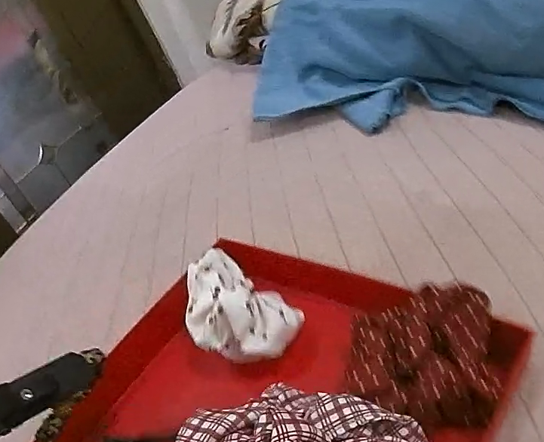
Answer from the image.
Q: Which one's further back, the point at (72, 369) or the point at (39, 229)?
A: The point at (39, 229) is the farther one.
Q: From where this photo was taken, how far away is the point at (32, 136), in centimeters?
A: Roughly 96.4 cm.
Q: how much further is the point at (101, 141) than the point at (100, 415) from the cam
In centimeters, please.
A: 82.4 cm behind.
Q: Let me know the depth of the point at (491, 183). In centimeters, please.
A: That's 36.3 cm.
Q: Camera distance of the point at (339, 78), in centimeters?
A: That's 56.4 cm.
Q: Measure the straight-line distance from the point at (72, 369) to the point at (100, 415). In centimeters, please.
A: About 11.0 cm apart.
